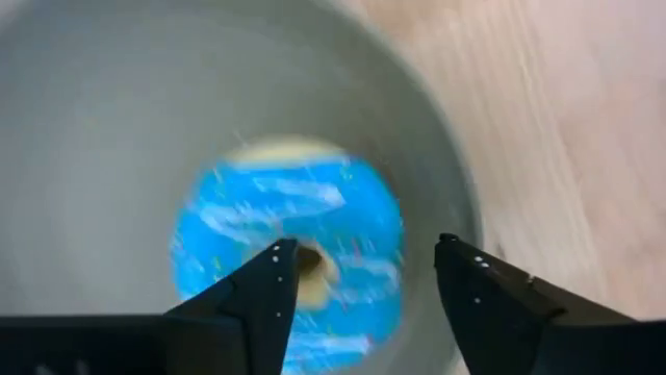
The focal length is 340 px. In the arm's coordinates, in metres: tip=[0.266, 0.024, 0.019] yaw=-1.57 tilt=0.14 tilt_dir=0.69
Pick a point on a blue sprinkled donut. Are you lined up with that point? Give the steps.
Blue sprinkled donut: at (291, 199)
Spot straight below the gripper: (367, 246)
Error right in the picture ≈ -0.023 m
Error up in the picture ≈ 0.017 m
Picture right, in the arm's axes = (cos(yaw), sin(yaw)) = (cos(-1.57), sin(-1.57)) = (0.001, -1.000)
Picture up, in the arm's axes = (-sin(yaw), cos(yaw)) = (1.000, 0.001)
Move = error right · picture right + error up · picture up = -0.023 · (0.001, -1.000) + 0.017 · (1.000, 0.001) = (0.017, 0.023) m
New position = tip + move = (0.266, 0.024) + (0.017, 0.023) = (0.283, 0.047) m
Length of the move = √(0.017² + 0.023²) = 0.029 m
Lined up (within 0.02 m)? 0.029 ≥ 0.02, so no
